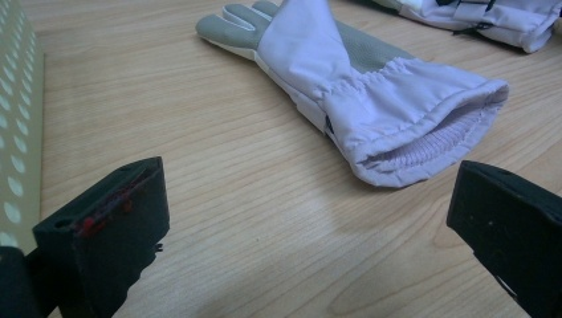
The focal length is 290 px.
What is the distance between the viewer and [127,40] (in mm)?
273

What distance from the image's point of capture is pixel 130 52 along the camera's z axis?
10.08 inches

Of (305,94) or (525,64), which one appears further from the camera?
(525,64)

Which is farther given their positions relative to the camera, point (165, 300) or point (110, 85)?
point (110, 85)

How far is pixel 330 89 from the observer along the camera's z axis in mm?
164

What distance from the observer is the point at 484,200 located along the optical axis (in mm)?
75

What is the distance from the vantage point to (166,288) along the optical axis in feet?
0.381

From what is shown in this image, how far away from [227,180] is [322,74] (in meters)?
0.084

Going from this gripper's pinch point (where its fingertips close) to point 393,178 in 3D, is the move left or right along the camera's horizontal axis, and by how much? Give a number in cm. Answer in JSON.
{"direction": "right", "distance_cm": 4.7}

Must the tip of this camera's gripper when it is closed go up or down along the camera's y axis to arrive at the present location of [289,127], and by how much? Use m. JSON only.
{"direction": "up", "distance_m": 0.028}

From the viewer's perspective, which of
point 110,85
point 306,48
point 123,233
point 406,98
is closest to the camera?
point 123,233

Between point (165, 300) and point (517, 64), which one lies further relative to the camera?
point (517, 64)

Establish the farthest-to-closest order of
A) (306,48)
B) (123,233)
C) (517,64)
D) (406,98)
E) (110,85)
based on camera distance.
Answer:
(517,64) > (110,85) > (306,48) > (406,98) > (123,233)

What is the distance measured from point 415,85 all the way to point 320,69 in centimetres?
5.5

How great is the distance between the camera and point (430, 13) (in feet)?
1.008

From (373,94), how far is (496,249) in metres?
0.108

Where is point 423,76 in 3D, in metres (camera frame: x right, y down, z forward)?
(0.084, -0.049, 0.168)

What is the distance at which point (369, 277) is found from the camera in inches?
4.79

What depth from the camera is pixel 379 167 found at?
142mm

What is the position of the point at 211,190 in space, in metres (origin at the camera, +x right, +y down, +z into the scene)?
(-0.037, 0.016, 0.151)

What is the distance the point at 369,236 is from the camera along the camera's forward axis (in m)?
0.135

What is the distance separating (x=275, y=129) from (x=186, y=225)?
83 mm

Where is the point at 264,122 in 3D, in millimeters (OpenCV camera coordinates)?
(-11, -24, 191)

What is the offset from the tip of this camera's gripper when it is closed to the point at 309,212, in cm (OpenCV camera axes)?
(0.5, 1.9, 3.0)

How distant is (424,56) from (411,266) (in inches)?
8.28

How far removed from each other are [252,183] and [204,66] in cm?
13.3

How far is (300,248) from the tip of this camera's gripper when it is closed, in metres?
0.037
